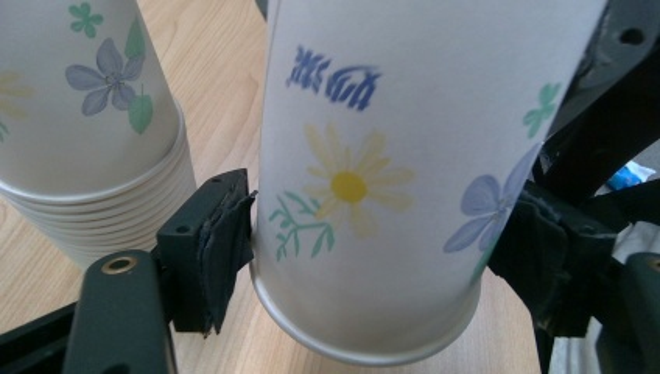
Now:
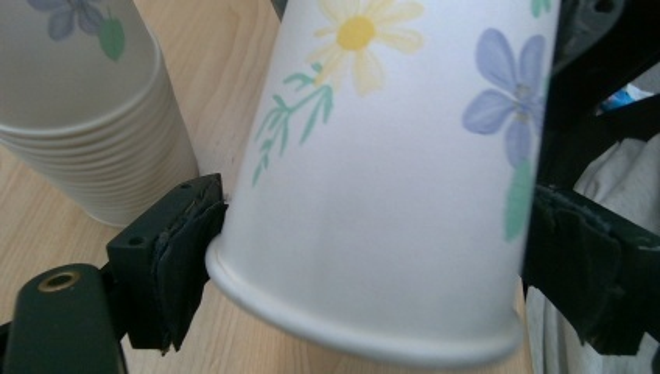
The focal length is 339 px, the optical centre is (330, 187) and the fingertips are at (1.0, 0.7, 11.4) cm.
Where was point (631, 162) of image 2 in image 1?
[648, 247]
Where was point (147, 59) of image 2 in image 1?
[170, 132]
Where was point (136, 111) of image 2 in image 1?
[152, 180]
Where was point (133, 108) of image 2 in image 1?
[150, 177]
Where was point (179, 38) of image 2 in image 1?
[199, 101]
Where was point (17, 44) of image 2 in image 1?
[50, 119]
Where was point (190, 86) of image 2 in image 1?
[206, 147]
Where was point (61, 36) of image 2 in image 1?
[93, 112]
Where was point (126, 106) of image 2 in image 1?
[144, 176]
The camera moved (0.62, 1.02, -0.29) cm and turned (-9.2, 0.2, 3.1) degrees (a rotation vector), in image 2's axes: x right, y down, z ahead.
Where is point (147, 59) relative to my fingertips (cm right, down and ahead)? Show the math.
Match in image 1: (170, 132)
Lens distortion: small
Corrected for the turn = (170, 132) rotated by (9.2, -0.2, -3.1) degrees = (158, 83)
Disparity in y = 83 - 59 = 24 px
Pixels from centre = 83 - 187 = -104 px
Depth = (focal length * move down - pixels from centre * move ahead) / disparity = (339 * 1.02 - (-104) * (-0.29)) / 24 = (345.78 - 30.16) / 24 = 315.62 / 24 = 13.2 cm
Right of the camera = (x - centre x) * depth / focal length = (147 - 330) * 13.2 / 339 = -7.1 cm
Down from the camera = (y - centre y) * depth / focal length = (59 - 187) * 13.2 / 339 = -5.0 cm
Offset = (right, down, depth) - fingertips = (-7.1, -5.0, 13.2) - (1.0, 0.7, 11.4) = (-8.1, -5.7, 1.8) cm
Between the fingers? no
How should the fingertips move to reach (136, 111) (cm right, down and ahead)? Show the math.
Match in image 1: (152, 180)
Lens distortion: small
Corrected for the turn = (152, 180) rotated by (9.2, -0.2, -3.1) degrees = (146, 135)
Disparity in y = 135 - 111 = 24 px
Pixels from centre = 135 - 187 = -52 px
Depth = (focal length * move down - pixels from centre * move ahead) / disparity = (339 * 1.02 - (-52) * (-0.29)) / 24 = (345.78 - 15.08) / 24 = 330.7 / 24 = 13.8 cm
Right of the camera = (x - centre x) * depth / focal length = (136 - 330) * 13.8 / 339 = -7.9 cm
Down from the camera = (y - centre y) * depth / focal length = (111 - 187) * 13.8 / 339 = -3.1 cm
Offset = (right, down, depth) - fingertips = (-7.9, -3.1, 13.8) - (1.0, 0.7, 11.4) = (-8.9, -3.8, 2.4) cm
Between the fingers? no
